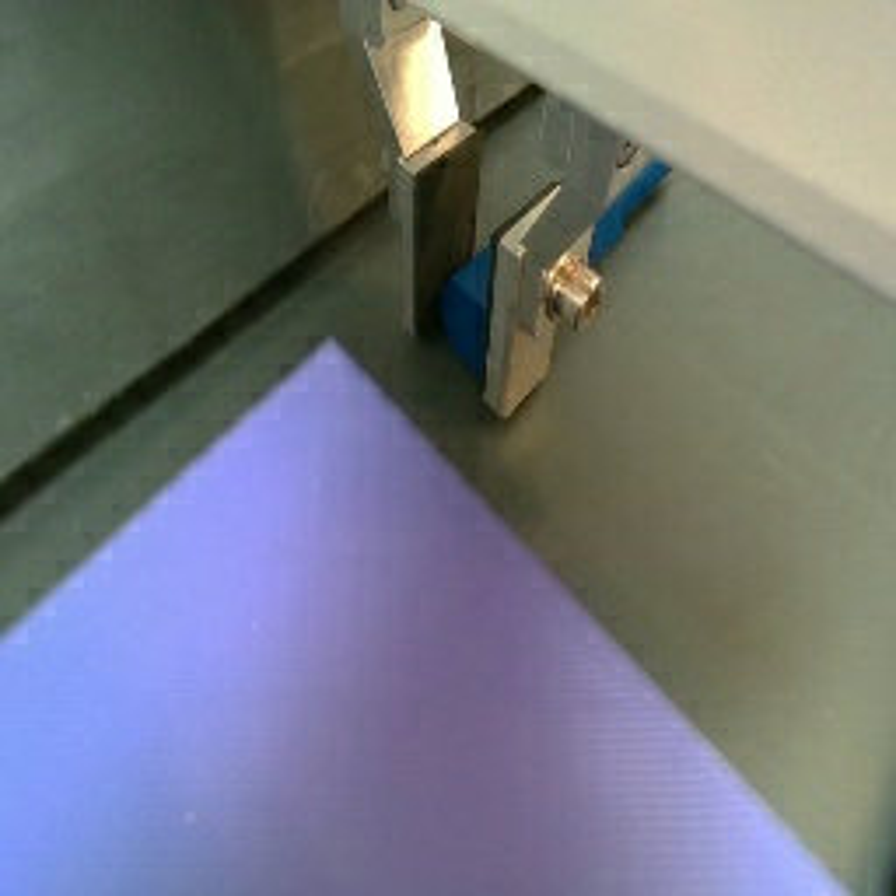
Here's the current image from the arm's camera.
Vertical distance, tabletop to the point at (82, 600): 0.05 metres.
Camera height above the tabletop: 0.12 metres.
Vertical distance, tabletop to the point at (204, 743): 0.05 metres.
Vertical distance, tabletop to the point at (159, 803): 0.05 metres.
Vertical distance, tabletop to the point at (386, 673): 0.05 metres.
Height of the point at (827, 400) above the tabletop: 0.00 metres.
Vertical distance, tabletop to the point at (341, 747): 0.05 metres.
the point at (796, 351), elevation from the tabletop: 0.00 metres.
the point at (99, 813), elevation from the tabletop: 0.05 metres.
